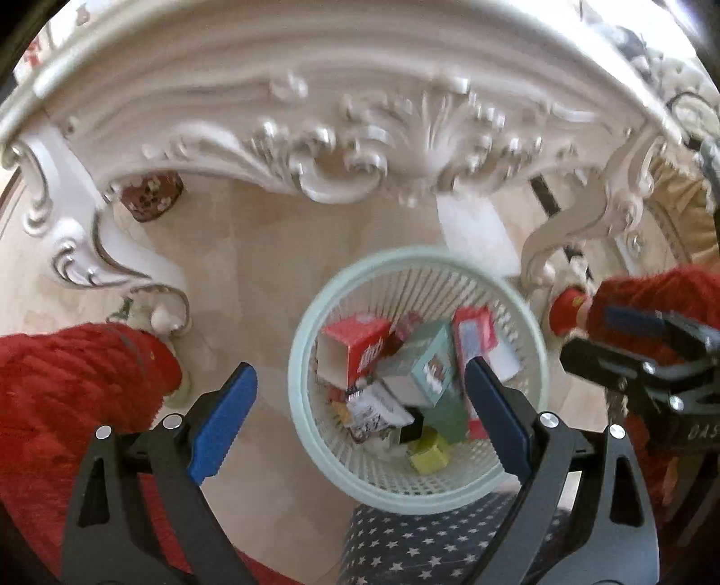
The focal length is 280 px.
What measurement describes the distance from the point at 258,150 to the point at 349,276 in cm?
13.7

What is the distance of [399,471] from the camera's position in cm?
25.1

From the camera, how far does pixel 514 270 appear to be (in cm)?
57.1

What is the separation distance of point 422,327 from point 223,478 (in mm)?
419

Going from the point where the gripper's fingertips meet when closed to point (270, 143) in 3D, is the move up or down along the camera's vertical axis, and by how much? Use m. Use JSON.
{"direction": "up", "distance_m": 0.141}

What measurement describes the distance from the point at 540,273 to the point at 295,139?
0.530 metres

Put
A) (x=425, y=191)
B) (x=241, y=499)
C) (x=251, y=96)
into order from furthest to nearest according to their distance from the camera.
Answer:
(x=241, y=499)
(x=425, y=191)
(x=251, y=96)

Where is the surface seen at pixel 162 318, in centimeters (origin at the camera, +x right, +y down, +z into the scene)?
(-33.0, 4.5, 37.8)

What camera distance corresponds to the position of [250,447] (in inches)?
15.08

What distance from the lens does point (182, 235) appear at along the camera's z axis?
0.525m

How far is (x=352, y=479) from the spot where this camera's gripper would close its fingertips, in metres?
0.132

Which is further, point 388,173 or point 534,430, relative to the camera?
point 388,173

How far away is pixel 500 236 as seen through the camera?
1.994 ft

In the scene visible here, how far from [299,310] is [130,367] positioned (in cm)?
30.8

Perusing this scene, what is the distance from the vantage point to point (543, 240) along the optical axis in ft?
1.392

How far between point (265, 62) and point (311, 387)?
0.247 metres

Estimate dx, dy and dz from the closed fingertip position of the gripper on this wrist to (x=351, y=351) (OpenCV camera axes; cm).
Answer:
(-0.7, 1.7, 10.7)

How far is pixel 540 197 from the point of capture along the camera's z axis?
703 mm

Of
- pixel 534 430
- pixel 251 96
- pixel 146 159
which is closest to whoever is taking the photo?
pixel 534 430

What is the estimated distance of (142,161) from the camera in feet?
0.512

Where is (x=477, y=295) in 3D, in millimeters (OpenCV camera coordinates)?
(132, 4, 291)

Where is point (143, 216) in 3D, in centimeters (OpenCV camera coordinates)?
(-53.9, -18.8, 51.8)

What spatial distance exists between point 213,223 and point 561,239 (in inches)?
27.56

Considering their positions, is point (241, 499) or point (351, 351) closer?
point (351, 351)

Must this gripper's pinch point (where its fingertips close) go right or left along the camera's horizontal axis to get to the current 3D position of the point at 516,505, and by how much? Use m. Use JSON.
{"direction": "right", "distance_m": 0.036}

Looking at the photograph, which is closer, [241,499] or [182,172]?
[182,172]

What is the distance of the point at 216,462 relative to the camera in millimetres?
68
